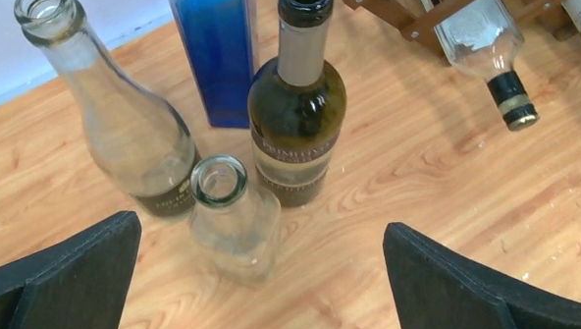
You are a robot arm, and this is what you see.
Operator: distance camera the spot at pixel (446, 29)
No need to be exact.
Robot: 466mm.
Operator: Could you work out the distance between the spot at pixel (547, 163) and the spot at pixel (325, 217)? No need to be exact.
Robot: 264mm.
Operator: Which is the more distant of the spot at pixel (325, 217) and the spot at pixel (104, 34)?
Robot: The spot at pixel (104, 34).
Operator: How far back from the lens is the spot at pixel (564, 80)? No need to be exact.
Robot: 544mm.
